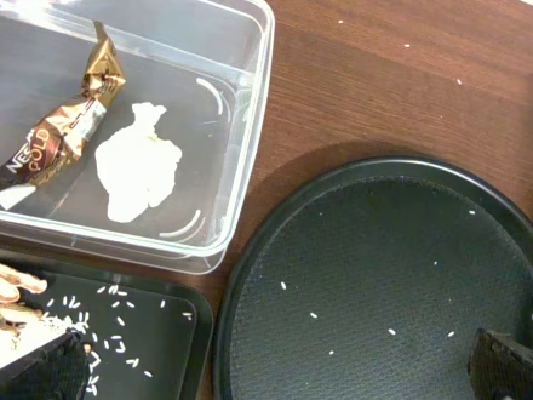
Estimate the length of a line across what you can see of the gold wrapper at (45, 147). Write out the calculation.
Physical size: about 14.1 cm
Endpoints: (3, 207), (115, 50)
Size in pixels = sqrt((115 - 3)^2 + (207 - 50)^2) = 193 px
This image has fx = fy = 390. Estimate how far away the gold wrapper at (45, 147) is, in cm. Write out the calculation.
Depth = focal length * physical size / size in pixels = 390 * 14.1 / 193 = 28.5 cm
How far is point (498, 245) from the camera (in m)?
0.406
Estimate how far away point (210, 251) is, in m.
0.235
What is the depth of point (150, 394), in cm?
30.1
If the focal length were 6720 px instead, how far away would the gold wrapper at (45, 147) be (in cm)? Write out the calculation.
Depth = focal length * physical size / size in pixels = 6720 * 14.1 / 193 = 490.9 cm
